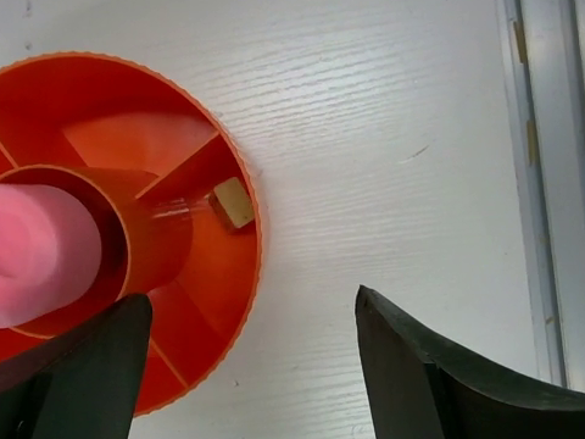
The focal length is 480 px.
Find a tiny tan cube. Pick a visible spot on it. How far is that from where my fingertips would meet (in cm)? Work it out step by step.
Where the fingertips would meet: at (252, 301), depth ≈ 14.9 cm
Tiny tan cube: at (233, 201), depth ≈ 23.6 cm
Ahead = object depth - fingertip depth = 23.6 - 14.9 = 8.7 cm
Right of the fingertips ≈ -1.2 cm
Down from the fingertips ≈ -3.7 cm
Total distance = √(ahead² + right² + down²) = √(8.7² + (-1.2)² + (-3.7)²) = 9.5 cm
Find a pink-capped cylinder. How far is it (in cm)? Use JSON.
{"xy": [9, 251], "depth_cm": 13.1}
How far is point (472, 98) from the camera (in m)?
0.266
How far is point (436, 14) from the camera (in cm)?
26.2
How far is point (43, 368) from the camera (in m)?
0.086
